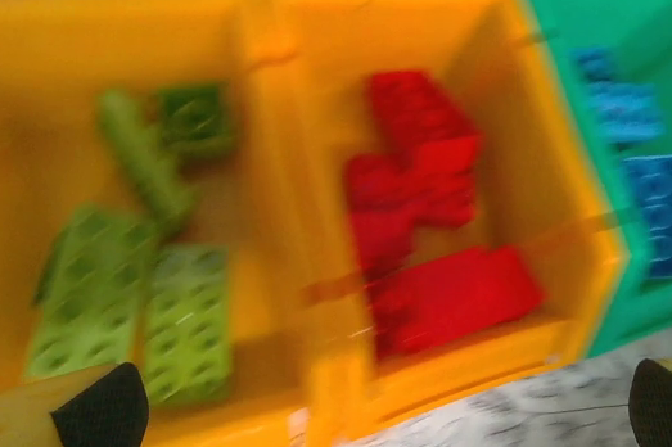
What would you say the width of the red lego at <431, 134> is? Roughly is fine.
~37 mm
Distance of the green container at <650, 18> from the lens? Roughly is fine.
~289 mm
